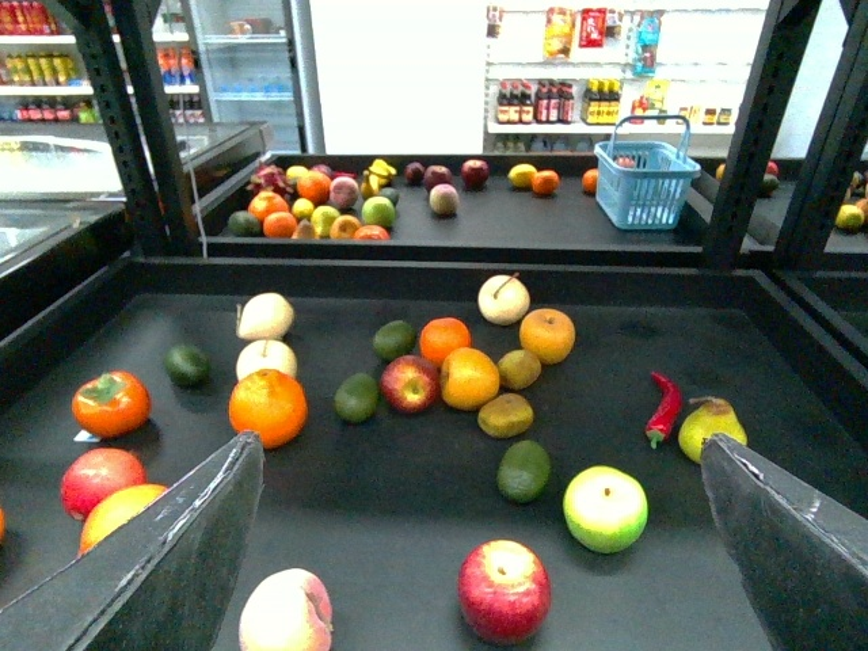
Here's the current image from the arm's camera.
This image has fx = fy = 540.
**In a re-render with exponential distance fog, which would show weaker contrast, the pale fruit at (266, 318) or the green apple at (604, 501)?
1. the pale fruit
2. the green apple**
1. the pale fruit

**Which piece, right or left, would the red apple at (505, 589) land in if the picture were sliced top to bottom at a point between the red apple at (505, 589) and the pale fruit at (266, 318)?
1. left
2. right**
2. right

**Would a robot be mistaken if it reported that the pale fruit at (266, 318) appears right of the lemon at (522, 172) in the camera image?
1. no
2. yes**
2. yes

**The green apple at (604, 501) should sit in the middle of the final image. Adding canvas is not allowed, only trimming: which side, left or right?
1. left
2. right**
1. left

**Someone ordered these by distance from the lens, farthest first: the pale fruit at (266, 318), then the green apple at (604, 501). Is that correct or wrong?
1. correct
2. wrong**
1. correct

